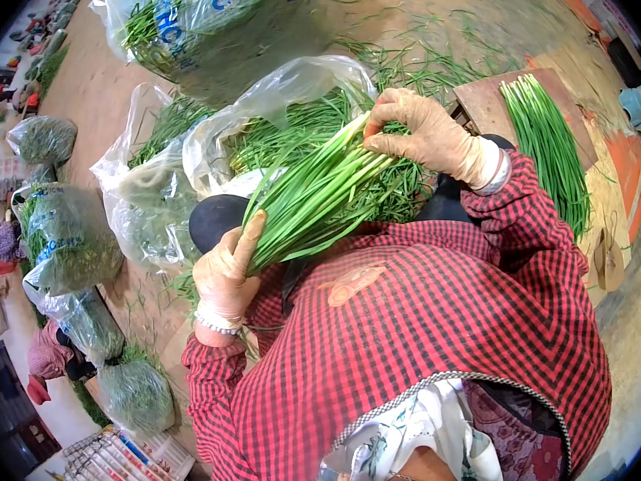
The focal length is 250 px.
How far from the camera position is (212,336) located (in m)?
0.29

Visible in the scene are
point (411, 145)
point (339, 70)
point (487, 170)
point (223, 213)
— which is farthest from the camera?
point (339, 70)

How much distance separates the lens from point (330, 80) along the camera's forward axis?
26.23 inches

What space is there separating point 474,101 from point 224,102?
754 mm

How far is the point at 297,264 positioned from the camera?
408 mm

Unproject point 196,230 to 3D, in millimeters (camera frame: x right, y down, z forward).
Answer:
(-227, -19, 409)

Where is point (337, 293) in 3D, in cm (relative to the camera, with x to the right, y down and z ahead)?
(1.9, 6.0, 27.1)

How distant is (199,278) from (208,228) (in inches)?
5.54

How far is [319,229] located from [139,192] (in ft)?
1.99

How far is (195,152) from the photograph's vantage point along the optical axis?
0.59 metres

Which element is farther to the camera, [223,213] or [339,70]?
[339,70]

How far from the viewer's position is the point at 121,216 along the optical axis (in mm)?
500

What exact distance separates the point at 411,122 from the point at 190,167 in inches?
23.53

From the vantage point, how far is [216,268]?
279mm

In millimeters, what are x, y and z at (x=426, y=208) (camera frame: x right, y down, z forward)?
(209, -63, 451)

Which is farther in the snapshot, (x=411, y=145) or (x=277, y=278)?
(x=277, y=278)

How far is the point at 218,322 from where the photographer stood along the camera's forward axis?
0.978ft

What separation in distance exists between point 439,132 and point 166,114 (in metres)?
1.09

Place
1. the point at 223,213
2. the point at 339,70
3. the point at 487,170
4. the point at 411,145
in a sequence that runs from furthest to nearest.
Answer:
the point at 339,70, the point at 223,213, the point at 411,145, the point at 487,170

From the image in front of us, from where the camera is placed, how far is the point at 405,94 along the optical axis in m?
0.22

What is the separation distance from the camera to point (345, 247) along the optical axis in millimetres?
406

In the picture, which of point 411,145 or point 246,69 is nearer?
point 411,145

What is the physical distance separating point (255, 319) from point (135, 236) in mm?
430
